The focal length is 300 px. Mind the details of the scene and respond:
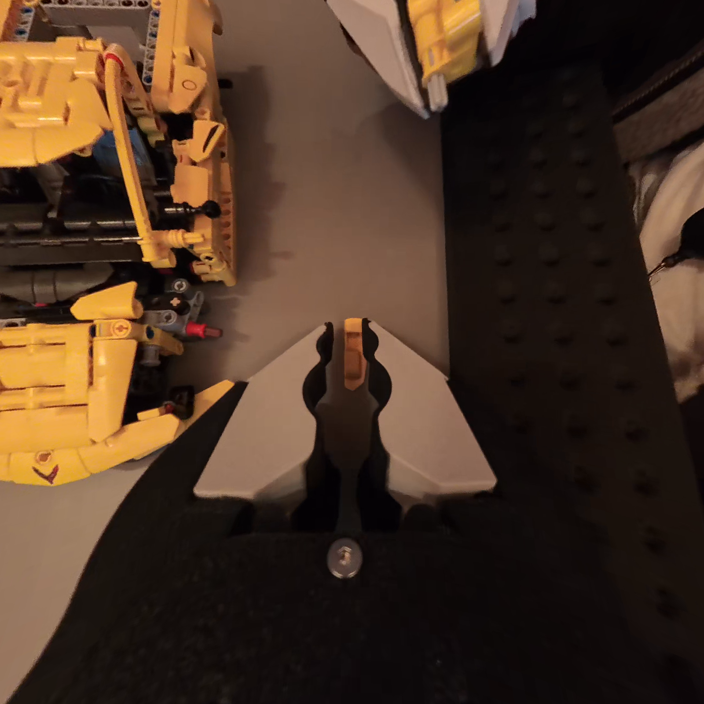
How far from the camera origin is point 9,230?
0.121 meters

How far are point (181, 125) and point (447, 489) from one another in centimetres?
21.8

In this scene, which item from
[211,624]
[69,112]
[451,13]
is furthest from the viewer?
[69,112]

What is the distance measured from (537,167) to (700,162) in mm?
127

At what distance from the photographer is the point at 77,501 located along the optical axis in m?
0.134

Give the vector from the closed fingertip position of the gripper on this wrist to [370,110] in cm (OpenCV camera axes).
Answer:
(1.3, -15.4, 5.3)

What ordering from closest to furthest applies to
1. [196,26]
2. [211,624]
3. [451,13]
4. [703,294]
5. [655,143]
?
[211,624] → [451,13] → [196,26] → [703,294] → [655,143]

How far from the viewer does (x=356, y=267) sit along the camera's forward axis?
6.86 inches

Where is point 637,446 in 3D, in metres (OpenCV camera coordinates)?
(0.125, 0.041, 0.129)

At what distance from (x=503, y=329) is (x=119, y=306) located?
6.62 inches

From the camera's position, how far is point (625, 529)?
12.1 centimetres

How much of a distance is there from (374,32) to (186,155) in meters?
0.097

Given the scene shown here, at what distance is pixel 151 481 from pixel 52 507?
0.121 m

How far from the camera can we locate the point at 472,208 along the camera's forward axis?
16.8cm

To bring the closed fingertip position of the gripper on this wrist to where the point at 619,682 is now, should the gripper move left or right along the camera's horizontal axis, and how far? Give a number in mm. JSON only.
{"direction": "right", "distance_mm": 35}

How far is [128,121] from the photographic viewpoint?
13.3 centimetres

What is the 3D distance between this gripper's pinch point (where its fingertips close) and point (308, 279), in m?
0.041

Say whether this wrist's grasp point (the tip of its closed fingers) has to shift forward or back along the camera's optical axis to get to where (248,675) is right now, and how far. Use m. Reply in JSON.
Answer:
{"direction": "back", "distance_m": 0.114}

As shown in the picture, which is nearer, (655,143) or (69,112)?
(69,112)

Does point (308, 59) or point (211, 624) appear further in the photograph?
point (308, 59)

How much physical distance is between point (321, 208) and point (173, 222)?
8.6cm

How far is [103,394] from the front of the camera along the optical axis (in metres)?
0.111

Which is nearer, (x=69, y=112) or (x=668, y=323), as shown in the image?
(x=69, y=112)

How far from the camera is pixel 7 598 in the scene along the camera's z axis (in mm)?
124

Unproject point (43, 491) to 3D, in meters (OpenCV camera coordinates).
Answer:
(-0.140, 0.064, 0.134)

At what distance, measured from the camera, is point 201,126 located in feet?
0.461

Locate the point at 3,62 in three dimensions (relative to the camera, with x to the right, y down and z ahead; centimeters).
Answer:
(-13.3, -11.0, 11.3)
